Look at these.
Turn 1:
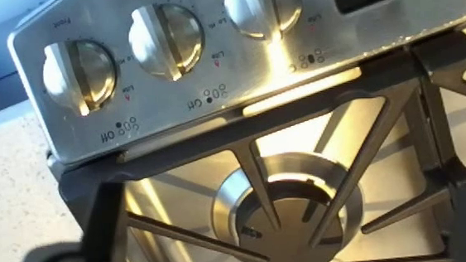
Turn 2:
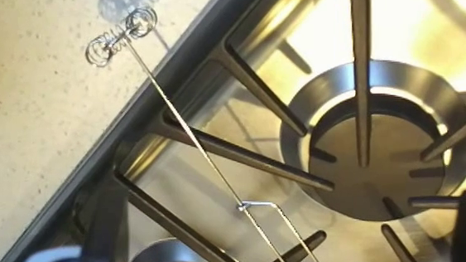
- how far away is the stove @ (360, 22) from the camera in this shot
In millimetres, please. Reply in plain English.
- Somewhere near 341 mm.
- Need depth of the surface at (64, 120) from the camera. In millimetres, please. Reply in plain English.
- Estimated at 467 mm.
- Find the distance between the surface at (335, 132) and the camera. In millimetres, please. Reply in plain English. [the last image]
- Estimated at 416 mm.
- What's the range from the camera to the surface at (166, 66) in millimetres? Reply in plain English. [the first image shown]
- Close to 419 mm.
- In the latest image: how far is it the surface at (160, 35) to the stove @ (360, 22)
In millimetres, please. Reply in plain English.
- Roughly 140 mm in a straight line.
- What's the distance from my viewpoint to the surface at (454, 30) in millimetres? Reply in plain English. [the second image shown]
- 388 mm or so.
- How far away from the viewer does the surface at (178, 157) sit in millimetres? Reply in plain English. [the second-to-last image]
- About 440 mm from the camera.
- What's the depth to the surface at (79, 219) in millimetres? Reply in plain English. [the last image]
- I'd estimate 465 mm.
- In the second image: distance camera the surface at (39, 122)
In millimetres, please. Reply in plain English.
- Approximately 472 mm.
